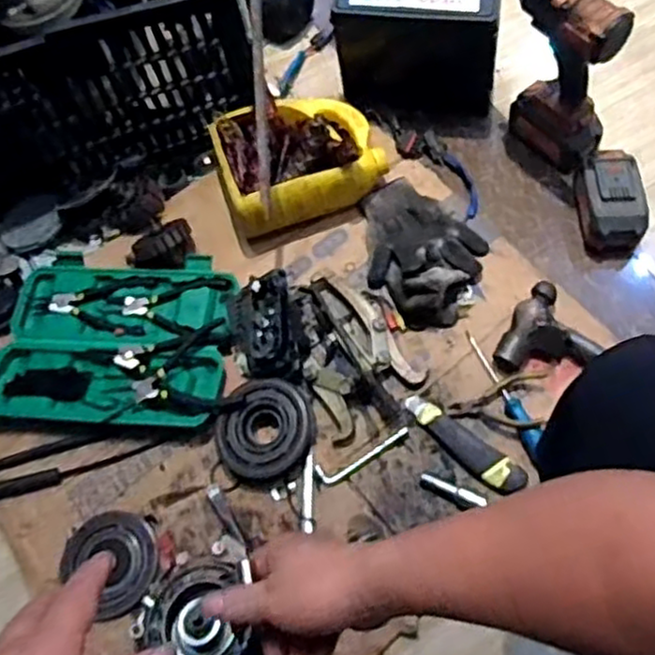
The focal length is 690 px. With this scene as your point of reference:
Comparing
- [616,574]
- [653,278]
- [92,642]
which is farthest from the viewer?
[653,278]

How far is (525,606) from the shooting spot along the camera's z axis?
1.353 ft

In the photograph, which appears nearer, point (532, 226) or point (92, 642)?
point (92, 642)

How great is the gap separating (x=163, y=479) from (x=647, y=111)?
869 mm

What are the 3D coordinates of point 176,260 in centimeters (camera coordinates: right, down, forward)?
(-20.6, -9.8, 97.8)

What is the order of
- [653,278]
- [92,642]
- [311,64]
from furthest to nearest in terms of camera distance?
1. [311,64]
2. [653,278]
3. [92,642]

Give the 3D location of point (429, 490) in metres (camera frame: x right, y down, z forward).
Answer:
(0.119, 0.180, 0.827)

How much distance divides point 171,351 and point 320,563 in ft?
1.532

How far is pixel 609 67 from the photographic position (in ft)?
3.459

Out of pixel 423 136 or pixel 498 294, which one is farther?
pixel 423 136

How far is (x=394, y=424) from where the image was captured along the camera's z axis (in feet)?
2.834

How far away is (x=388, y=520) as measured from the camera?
32.62 inches

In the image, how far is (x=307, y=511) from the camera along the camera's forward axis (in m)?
0.842

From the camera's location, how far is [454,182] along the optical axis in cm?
100.3

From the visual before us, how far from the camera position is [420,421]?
33.67 inches

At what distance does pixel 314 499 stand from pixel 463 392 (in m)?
0.214

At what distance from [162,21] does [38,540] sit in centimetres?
63.9

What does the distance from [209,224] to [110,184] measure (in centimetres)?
14.5

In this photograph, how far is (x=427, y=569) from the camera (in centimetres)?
45.5

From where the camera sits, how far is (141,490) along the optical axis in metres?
0.876

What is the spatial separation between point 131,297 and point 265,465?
31.0cm

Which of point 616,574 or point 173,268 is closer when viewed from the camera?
point 616,574

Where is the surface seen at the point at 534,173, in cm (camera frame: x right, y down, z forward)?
(31.6, -23.4, 101.0)
